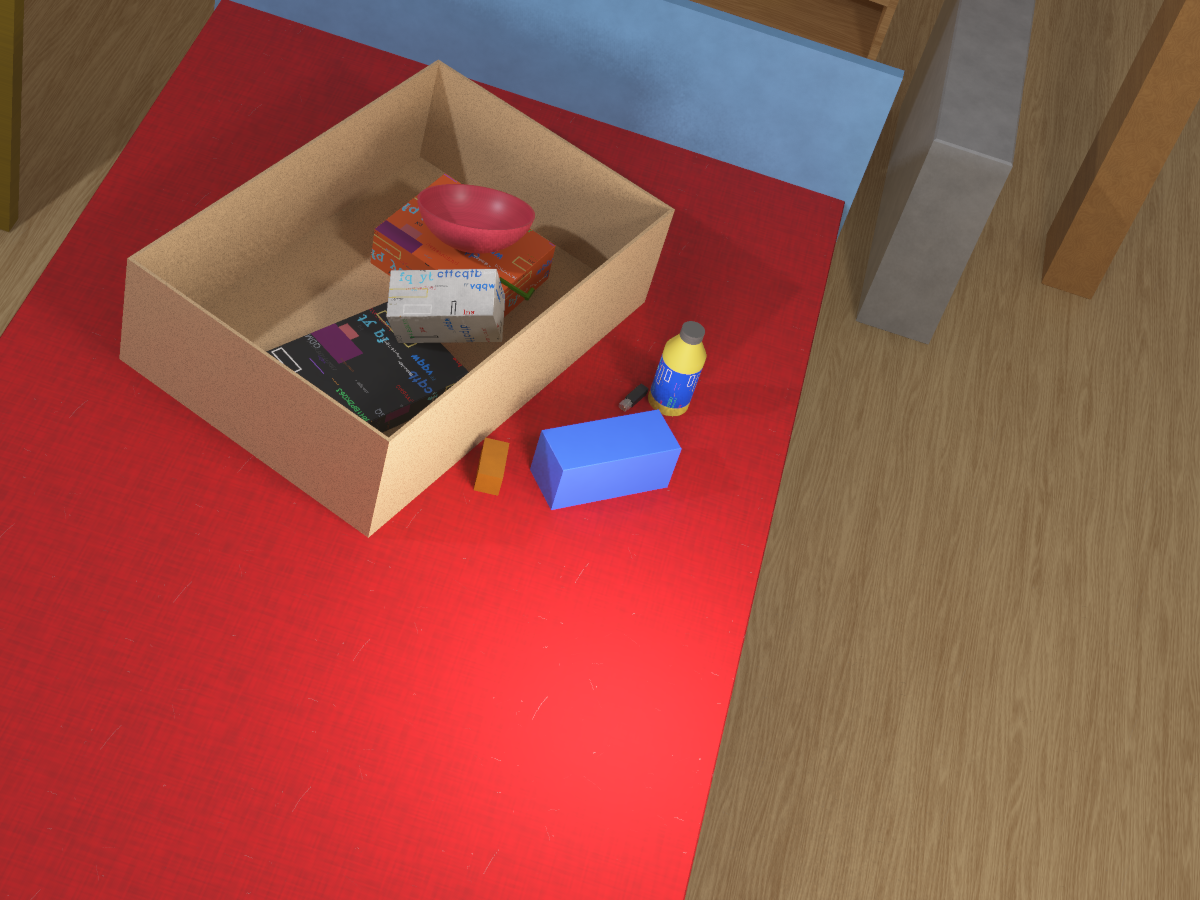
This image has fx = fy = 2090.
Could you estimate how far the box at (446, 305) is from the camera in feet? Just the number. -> 8.5
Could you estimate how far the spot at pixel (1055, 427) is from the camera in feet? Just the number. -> 13.3
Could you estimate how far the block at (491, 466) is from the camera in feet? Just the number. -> 8.4
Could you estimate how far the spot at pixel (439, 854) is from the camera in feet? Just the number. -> 7.3
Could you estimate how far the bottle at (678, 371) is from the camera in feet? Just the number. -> 8.8
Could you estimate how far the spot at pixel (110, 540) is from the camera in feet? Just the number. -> 7.9
